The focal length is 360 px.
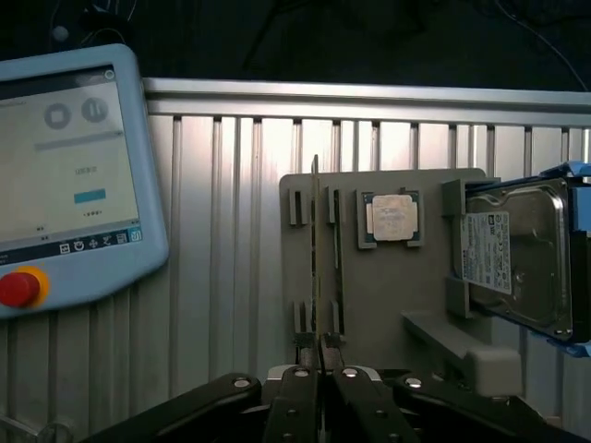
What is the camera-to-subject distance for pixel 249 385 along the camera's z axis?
0.319 ft

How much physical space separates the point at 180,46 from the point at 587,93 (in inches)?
45.25

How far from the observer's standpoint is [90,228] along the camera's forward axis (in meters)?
0.326

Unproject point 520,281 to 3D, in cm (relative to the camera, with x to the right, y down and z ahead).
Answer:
(15.9, 3.9, 25.4)

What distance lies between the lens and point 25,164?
0.328 meters

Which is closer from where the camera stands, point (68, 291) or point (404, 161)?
point (68, 291)

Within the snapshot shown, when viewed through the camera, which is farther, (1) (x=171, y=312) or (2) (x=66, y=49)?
(2) (x=66, y=49)

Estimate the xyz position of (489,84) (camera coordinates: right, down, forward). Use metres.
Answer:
(0.661, -0.479, 1.218)

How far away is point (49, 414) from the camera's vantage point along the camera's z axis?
14.02 inches

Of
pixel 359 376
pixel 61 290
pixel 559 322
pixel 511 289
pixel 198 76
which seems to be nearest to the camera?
pixel 359 376

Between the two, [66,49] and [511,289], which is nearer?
[511,289]

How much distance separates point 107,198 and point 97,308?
0.377ft

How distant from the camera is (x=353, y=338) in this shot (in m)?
0.357

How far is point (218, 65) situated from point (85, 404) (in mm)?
1081

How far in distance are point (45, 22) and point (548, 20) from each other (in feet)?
5.582

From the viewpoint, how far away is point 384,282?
1.178ft

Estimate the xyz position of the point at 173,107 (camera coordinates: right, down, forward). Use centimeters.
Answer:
(-12.1, -11.9, 36.2)

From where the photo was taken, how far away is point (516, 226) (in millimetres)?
256

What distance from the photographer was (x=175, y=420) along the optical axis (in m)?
0.081

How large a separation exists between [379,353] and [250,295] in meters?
0.139

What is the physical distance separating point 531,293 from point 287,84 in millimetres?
280

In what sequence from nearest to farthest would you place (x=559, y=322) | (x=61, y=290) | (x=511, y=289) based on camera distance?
1. (x=559, y=322)
2. (x=511, y=289)
3. (x=61, y=290)

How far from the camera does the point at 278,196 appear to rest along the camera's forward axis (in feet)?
1.191
